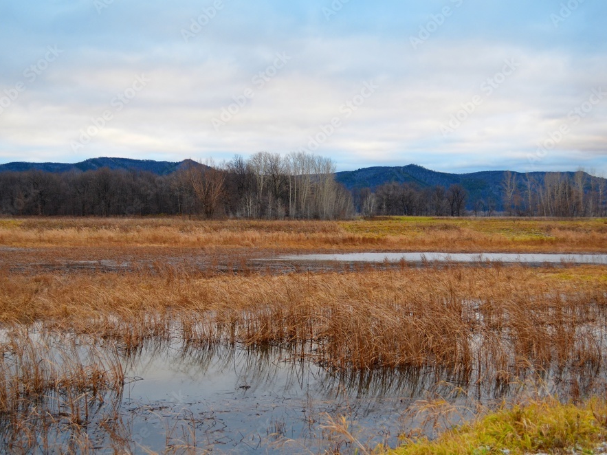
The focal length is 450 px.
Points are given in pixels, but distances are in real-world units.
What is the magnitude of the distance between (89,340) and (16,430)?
12.8 ft

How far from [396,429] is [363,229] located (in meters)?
49.5

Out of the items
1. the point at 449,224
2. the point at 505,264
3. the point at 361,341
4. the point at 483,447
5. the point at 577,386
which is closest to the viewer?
the point at 483,447

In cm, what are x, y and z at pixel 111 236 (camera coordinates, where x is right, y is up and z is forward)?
(-1556, -76, 3613)

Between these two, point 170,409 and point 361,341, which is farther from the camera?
point 361,341

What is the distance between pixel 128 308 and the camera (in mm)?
11385

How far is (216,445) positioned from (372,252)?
2814cm

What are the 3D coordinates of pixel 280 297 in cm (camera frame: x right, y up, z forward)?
(-60, -183, 1181)

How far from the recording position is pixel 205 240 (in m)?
35.8

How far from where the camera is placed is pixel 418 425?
6.52 m

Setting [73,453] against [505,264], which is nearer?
[73,453]

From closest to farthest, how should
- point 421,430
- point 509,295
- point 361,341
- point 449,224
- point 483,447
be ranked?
point 483,447 < point 421,430 < point 361,341 < point 509,295 < point 449,224

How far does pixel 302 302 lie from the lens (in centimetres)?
1139

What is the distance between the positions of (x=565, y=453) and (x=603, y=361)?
5.41 metres

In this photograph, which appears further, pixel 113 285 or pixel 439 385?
pixel 113 285

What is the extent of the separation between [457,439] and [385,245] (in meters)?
32.9

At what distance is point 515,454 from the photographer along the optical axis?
4842 mm

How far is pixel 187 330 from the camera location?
1082cm

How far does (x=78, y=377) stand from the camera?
7.54 meters

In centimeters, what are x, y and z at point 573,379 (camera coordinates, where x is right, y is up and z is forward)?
(479, -270, 816)

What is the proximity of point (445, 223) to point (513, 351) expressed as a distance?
58905 millimetres

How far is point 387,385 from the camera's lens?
825cm

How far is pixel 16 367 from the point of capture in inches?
300
